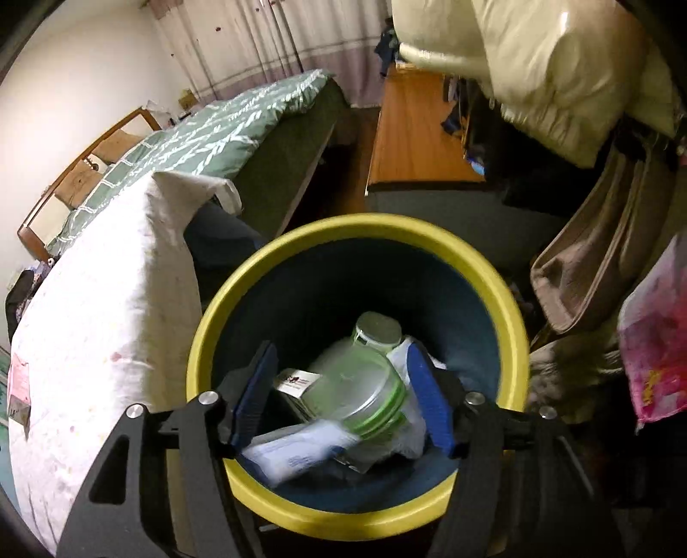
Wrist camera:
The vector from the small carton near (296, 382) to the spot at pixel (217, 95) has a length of 336.3 cm.
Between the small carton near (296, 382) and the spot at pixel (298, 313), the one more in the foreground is the small carton near (296, 382).
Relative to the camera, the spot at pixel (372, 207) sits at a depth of 49.5 cm.
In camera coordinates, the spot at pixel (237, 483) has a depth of 11.0 cm.
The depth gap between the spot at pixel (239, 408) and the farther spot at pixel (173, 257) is 17.0 cm.
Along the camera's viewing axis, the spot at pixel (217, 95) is 227.0 cm out.
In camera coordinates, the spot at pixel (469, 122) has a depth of 38.4 cm.
